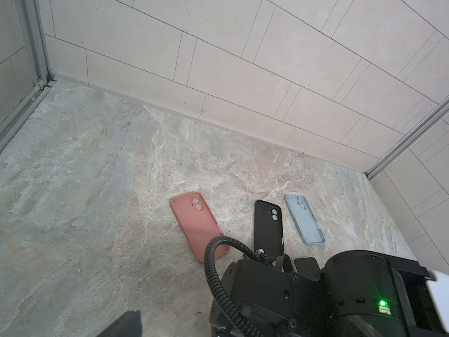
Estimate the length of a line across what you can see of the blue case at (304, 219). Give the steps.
Physical size ≈ 14.7 cm
Edge pixels: (293, 194), (315, 244)
Size in pixels = sqrt((315 - 293)^2 + (244 - 194)^2) = 55 px
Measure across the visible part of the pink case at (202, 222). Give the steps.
Physical size ≈ 7.3 cm
Edge pixels: (183, 232), (214, 217)
Size in pixels = sqrt((214 - 183)^2 + (232 - 217)^2) = 34 px
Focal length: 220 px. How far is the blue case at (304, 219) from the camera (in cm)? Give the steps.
Distance from the camera = focal length * physical size / size in pixels = 220 * 14.7 / 55 = 58.8 cm
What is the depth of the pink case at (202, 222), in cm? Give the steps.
Distance from the camera = focal length * physical size / size in pixels = 220 * 7.3 / 34 = 47.2 cm
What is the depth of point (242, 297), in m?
0.173
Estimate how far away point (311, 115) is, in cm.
76.5
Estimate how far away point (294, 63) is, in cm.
63.6
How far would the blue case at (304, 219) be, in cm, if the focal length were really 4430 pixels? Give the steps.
Distance from the camera = focal length * physical size / size in pixels = 4430 * 14.7 / 55 = 1184.0 cm
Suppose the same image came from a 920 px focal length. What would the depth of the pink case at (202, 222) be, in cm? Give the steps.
Distance from the camera = focal length * physical size / size in pixels = 920 * 7.3 / 34 = 197.5 cm
